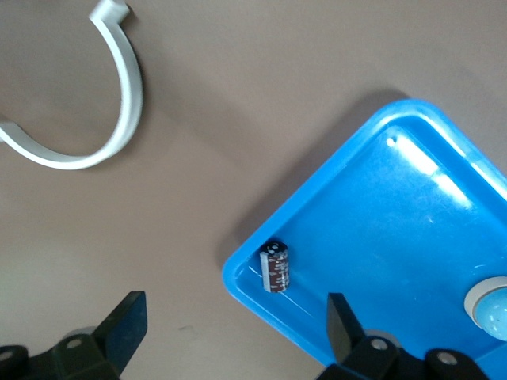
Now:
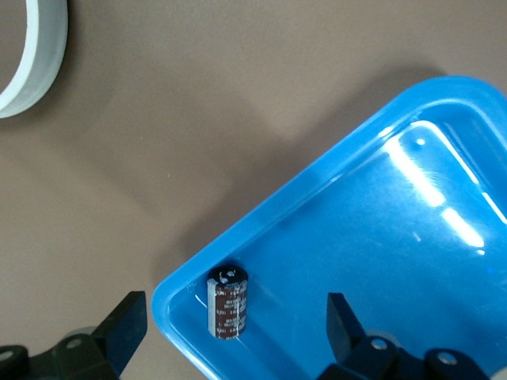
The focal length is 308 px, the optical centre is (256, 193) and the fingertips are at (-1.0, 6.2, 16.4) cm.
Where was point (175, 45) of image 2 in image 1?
[217, 96]
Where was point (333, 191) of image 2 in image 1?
[339, 179]
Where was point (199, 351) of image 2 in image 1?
[259, 304]
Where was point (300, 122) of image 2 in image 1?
[310, 136]
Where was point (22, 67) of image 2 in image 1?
[120, 126]
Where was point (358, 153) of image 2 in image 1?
[353, 154]
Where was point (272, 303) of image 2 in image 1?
[306, 264]
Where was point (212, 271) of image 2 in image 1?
[262, 247]
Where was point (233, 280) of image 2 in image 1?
[278, 250]
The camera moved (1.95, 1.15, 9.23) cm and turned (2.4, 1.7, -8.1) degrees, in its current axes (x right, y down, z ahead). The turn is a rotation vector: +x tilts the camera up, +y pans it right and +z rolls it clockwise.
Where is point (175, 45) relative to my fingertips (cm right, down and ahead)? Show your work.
Same point in image 1: (217, 96)
Lens distortion: small
With the camera's turn undone = (217, 96) rotated by (-2.4, -1.7, 8.1) degrees = (221, 105)
Parallax in y = 105 - 45 = 60 px
Pixels from centre = 105 - 193 = -88 px
Depth = (focal length · move down - pixels from centre · move ahead) / parallax = (308 · 1.15 - (-88) · 9.23) / 60 = (354.2 - (-812.24)) / 60 = 1166.44 / 60 = 19.4 cm
Right of the camera = (x - centre x) · depth / focal length = (175 - 256) · 19.4 / 308 = -5.1 cm
Down from the camera = (y - centre y) · depth / focal length = (45 - 193) · 19.4 / 308 = -9.3 cm
From the fingertips = (right, down, depth) - fingertips = (-5.1, -9.3, 19.4) - (-1.0, 6.2, 16.4) = (-4.1, -15.5, 3.0) cm
Between the fingers? no
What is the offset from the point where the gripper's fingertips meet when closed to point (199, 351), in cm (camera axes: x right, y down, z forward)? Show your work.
Same point in image 1: (259, 304)
Lens distortion: small
With the camera's turn undone = (259, 304) rotated by (-2.4, -1.7, 8.1) degrees = (233, 318)
Parallax in x = 233 - 199 = 34 px
Pixels from centre = 233 - 256 = -23 px
Depth = (focal length · move right - pixels from centre · move ahead) / parallax = (308 · 1.95 - (-23) · 9.23) / 34 = (600.6 - (-212.29)) / 34 = 812.89 / 34 = 23.9 cm
Right of the camera = (x - centre x) · depth / focal length = (199 - 256) · 23.9 / 308 = -4.4 cm
Down from the camera = (y - centre y) · depth / focal length = (351 - 193) · 23.9 / 308 = 12.3 cm
From the fingertips = (right, down, depth) - fingertips = (-4.4, 12.3, 23.9) - (-1.0, 6.2, 16.4) = (-3.4, 6.1, 7.5) cm
Between the fingers? no
